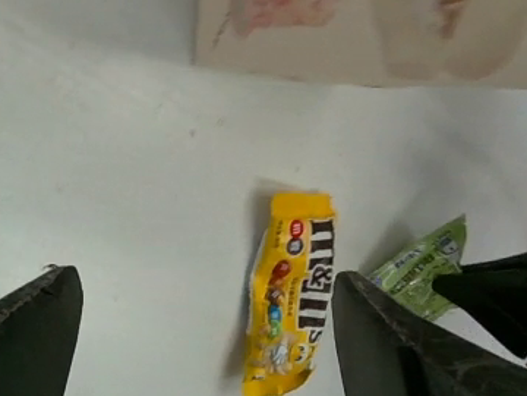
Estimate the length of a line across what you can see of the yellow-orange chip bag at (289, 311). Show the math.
True size ≈ 12.8 cm
Endpoints: (283, 393), (298, 194)
Apparent size = √((298 - 283)² + (393 - 194)²) = 200 px
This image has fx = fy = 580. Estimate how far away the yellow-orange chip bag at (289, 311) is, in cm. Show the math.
Depth = focal length · true size / apparent size = 580 · 12.8 / 200 = 37.1 cm
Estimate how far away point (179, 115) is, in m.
0.311
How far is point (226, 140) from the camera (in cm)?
33.1
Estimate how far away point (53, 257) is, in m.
0.291
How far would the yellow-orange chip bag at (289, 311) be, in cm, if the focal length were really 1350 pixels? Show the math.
Depth = focal length · true size / apparent size = 1350 · 12.8 / 200 = 86.4 cm
